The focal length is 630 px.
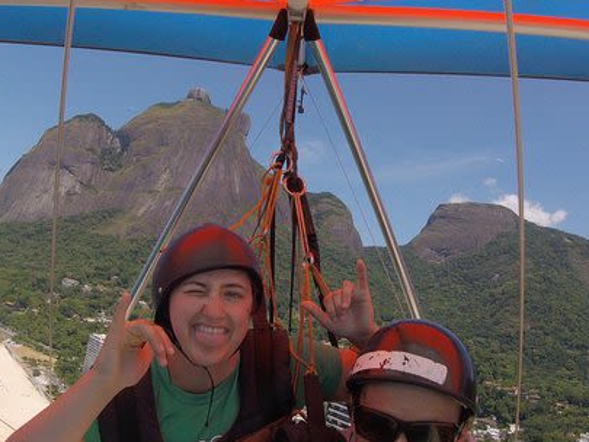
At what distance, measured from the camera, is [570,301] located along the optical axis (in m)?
34.7

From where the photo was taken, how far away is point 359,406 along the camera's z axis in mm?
1060

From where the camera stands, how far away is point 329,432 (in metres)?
1.13

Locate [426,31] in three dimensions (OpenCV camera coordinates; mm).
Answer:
(772, -1107, 3592)

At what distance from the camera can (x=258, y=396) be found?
4.61 ft

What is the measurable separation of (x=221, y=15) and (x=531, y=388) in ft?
94.8

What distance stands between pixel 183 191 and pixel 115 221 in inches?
2280

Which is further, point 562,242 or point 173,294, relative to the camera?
point 562,242

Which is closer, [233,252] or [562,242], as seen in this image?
[233,252]

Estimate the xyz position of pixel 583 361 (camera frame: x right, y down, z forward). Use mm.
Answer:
(13964, 6749, 30207)

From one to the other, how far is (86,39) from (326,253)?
19.3 metres

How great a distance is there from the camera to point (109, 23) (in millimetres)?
4000

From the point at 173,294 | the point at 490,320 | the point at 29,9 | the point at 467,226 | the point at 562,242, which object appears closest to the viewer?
the point at 173,294

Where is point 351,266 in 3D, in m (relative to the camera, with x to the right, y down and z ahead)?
(2.28, 1.81, 25.18)

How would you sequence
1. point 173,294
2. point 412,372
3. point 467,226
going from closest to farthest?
1. point 412,372
2. point 173,294
3. point 467,226

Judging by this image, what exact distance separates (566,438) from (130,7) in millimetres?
25036

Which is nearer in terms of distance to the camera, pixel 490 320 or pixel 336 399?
pixel 336 399

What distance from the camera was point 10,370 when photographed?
37151mm

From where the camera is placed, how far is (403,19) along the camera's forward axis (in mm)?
2684

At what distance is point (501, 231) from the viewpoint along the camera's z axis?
51.5 meters

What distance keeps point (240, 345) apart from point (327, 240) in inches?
1118

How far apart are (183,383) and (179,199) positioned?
1.43 m

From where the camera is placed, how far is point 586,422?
80.8ft
